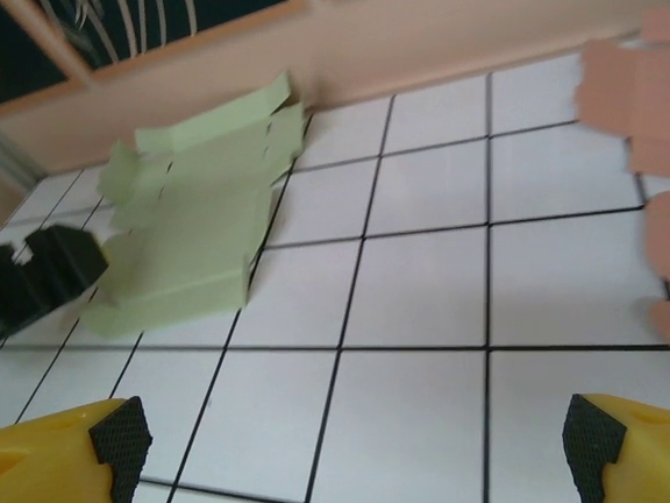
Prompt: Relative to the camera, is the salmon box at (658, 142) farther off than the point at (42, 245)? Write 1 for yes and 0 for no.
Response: 0

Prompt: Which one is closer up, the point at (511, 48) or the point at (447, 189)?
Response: point at (447, 189)

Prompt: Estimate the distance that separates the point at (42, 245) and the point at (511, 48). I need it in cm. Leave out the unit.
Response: 47.0

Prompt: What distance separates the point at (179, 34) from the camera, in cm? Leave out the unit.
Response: 53.6

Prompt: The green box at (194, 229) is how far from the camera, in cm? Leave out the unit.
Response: 48.4

